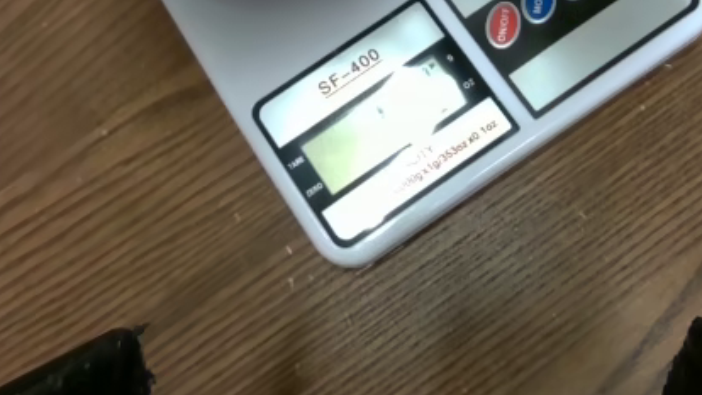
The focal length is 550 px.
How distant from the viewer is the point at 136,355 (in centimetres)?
10.0

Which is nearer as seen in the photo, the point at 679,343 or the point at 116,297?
the point at 679,343

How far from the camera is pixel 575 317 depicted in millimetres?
167

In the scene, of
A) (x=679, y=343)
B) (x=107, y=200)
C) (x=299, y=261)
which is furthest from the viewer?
(x=107, y=200)

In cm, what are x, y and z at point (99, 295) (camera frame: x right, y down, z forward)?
(-8.7, 3.4, 20.6)

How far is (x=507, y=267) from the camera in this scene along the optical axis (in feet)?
0.572

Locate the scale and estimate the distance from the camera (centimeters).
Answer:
(390,116), 17.5 centimeters

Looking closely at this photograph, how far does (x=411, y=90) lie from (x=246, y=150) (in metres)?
0.066

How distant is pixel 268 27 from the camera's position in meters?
0.186

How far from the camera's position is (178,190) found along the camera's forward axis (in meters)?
0.207

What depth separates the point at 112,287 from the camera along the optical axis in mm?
205

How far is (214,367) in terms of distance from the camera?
191mm

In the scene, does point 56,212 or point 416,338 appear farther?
point 56,212

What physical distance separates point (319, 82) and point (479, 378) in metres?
0.107

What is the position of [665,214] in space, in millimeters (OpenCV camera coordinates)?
(101, 6, 166)

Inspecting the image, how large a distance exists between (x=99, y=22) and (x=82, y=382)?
7.35 inches

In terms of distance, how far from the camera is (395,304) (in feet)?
0.593

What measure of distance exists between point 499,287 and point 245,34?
118 mm
